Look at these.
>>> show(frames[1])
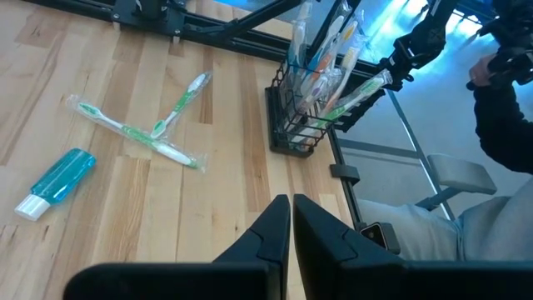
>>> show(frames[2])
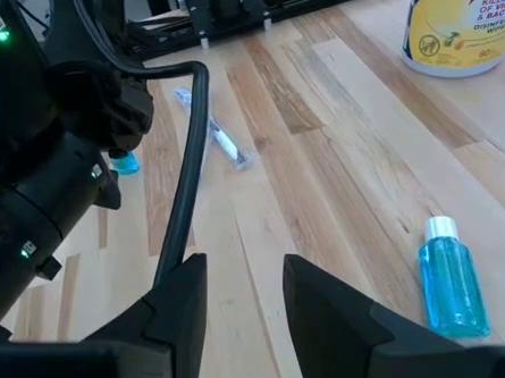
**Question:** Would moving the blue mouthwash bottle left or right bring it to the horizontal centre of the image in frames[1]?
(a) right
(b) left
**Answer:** a

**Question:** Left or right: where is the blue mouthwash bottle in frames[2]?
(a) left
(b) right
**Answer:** b

